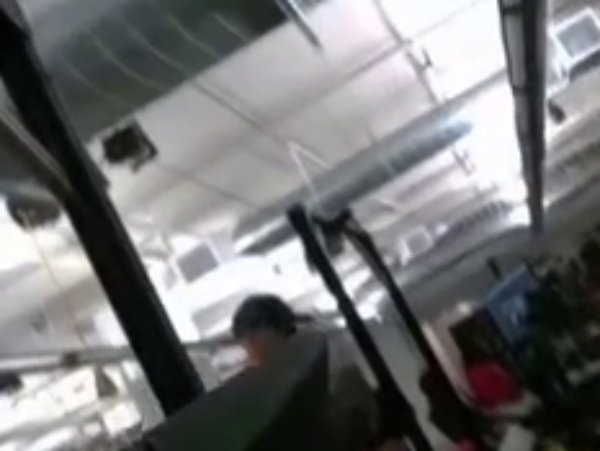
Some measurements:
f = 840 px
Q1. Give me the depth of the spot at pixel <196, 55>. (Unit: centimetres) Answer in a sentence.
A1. The spot at pixel <196, 55> sits 305cm from the camera.

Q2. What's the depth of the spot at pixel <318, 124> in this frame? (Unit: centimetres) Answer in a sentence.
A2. The depth of the spot at pixel <318, 124> is 497cm.

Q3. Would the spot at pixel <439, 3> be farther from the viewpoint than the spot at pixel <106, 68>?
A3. Yes.

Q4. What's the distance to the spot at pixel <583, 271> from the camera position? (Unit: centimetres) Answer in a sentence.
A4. The distance between the lens and the spot at pixel <583, 271> is 529cm.

